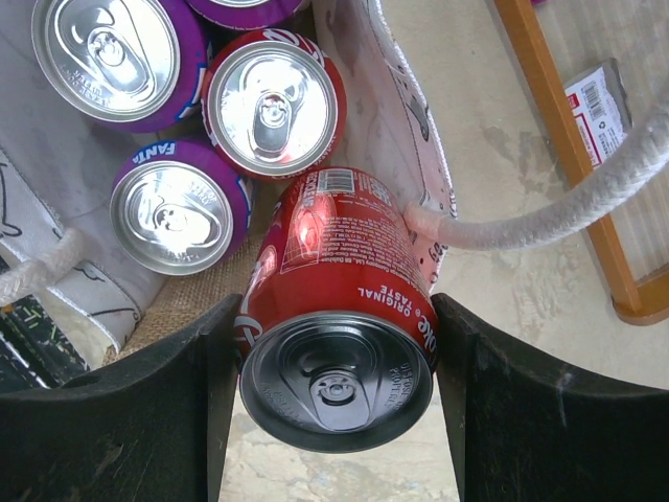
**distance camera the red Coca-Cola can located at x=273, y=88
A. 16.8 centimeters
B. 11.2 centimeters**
A

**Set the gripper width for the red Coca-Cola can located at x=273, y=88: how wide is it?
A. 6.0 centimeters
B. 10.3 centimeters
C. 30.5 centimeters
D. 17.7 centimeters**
A

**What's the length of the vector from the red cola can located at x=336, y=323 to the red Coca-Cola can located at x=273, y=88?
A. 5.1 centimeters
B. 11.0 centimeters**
B

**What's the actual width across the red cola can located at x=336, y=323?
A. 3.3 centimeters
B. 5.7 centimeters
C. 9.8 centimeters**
B

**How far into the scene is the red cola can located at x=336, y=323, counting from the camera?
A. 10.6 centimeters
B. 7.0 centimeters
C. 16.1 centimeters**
A

